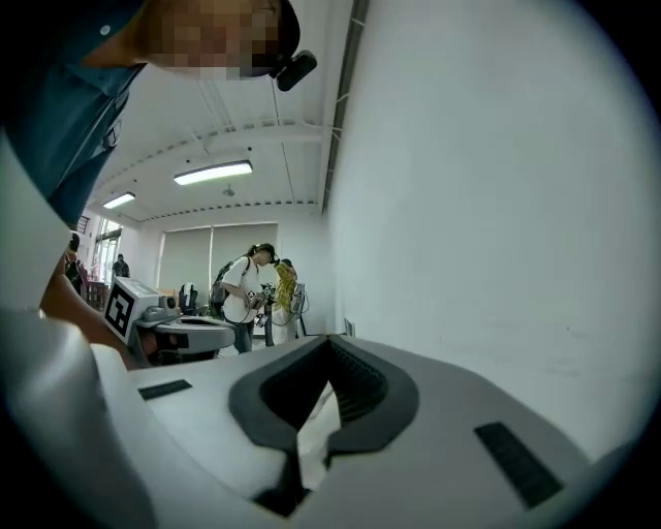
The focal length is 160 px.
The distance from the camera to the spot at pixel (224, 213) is 3.15 m.
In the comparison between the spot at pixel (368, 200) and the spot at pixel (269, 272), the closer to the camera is the spot at pixel (368, 200).
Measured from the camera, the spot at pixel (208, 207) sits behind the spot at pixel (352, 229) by 1.70 m.
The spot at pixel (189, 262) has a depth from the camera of 3.11 m.
